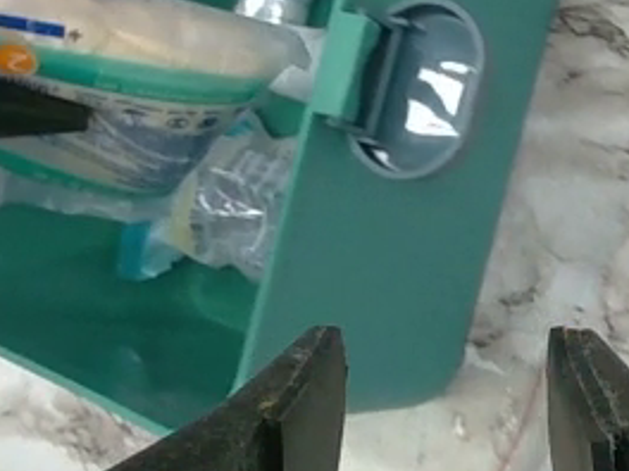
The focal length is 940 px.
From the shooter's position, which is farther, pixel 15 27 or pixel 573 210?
pixel 573 210

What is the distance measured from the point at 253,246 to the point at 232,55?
14.7 centimetres

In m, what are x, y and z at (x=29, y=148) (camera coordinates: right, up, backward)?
(-0.075, 0.024, -0.270)

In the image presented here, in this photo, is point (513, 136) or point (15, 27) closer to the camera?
point (15, 27)

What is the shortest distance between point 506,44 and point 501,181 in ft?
0.169

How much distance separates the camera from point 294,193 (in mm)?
247

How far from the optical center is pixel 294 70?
259 mm

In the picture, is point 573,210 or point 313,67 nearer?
point 313,67

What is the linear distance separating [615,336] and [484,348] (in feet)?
0.168

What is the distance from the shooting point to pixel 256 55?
0.820 feet

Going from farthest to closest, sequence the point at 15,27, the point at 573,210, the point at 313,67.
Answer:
the point at 573,210, the point at 313,67, the point at 15,27

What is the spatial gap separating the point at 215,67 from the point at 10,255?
156 millimetres

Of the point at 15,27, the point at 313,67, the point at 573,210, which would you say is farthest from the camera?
the point at 573,210

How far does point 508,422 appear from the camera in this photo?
33.4 centimetres

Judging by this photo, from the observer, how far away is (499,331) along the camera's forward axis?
0.341 m

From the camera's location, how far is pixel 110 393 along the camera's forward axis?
283mm

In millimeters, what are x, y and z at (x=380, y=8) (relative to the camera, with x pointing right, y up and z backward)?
(18, 61, -253)

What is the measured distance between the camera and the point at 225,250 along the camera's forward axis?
396mm

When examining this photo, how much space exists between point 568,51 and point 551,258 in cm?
7.7

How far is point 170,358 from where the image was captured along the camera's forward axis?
34.7 centimetres

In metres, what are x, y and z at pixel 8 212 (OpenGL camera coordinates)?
(-0.110, 0.008, -0.370)

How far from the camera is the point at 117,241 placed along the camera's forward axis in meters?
0.403

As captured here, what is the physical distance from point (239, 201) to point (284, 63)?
0.132 meters
